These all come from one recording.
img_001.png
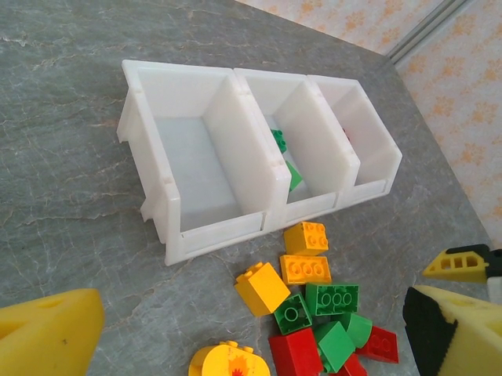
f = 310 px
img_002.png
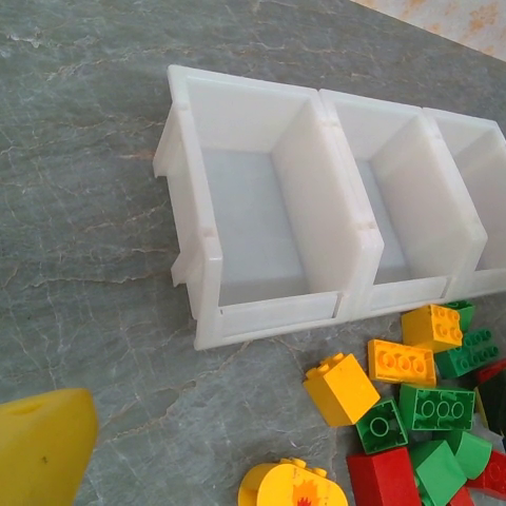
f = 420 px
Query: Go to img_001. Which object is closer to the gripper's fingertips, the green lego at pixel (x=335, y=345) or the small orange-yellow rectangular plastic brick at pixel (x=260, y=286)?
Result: small orange-yellow rectangular plastic brick
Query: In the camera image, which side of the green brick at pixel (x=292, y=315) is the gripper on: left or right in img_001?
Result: left
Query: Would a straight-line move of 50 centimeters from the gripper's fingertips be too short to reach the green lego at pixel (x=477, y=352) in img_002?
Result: no
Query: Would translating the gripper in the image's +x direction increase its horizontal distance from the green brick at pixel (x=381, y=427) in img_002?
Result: no
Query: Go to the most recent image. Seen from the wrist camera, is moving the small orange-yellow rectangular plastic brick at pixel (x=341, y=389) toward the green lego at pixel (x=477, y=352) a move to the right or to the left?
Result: right
